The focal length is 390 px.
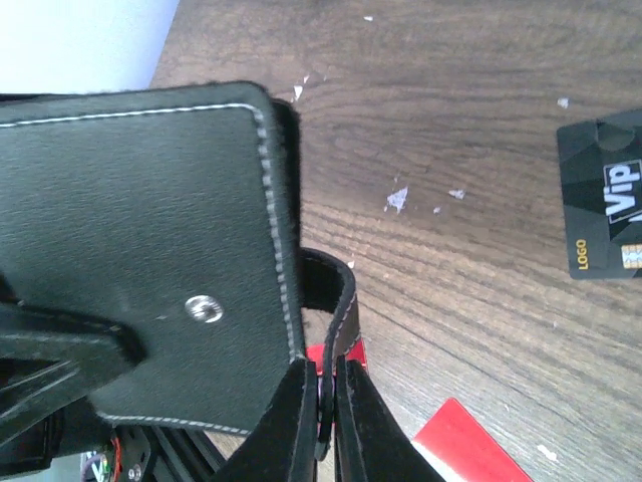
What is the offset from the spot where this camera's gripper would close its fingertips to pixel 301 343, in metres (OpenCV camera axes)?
(-0.006, -0.009, 0.001)

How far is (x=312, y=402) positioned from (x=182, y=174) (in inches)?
1.98

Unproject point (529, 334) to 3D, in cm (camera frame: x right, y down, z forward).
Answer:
(11.2, 5.0, 20.7)

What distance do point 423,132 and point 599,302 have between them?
5.87 inches

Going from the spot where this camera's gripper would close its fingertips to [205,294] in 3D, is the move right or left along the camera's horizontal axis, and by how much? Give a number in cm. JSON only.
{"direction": "left", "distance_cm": 2.8}

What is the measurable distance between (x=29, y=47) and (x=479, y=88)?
2.000ft

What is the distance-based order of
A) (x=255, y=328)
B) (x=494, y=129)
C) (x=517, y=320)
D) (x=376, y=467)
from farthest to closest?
(x=494, y=129)
(x=517, y=320)
(x=255, y=328)
(x=376, y=467)

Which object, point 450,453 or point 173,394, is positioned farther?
point 450,453

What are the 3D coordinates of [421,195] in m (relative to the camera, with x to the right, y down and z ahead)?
(0.069, -0.031, 0.264)

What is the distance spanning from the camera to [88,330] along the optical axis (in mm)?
100

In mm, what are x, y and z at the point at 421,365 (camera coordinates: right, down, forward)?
(64, 77, 241)

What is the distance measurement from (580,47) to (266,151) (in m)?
0.233

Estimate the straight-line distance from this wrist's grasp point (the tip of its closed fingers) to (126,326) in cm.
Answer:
5.4

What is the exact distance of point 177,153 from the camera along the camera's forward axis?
0.241 feet

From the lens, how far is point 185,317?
0.097m

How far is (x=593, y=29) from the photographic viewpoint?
0.216m

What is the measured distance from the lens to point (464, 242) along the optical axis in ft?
0.784

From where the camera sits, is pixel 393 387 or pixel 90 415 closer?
pixel 393 387

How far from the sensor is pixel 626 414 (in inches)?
6.93

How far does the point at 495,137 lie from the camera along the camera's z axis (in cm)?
23.9

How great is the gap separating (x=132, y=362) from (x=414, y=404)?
185mm

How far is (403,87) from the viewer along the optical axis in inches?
11.44

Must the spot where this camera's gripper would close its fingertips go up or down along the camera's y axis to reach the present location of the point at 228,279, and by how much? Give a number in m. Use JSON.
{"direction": "up", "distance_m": 0.026}

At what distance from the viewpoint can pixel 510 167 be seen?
0.230 m

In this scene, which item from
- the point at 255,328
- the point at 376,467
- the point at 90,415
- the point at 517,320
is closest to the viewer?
the point at 376,467

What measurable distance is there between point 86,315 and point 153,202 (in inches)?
1.74

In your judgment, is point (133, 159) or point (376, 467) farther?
point (133, 159)
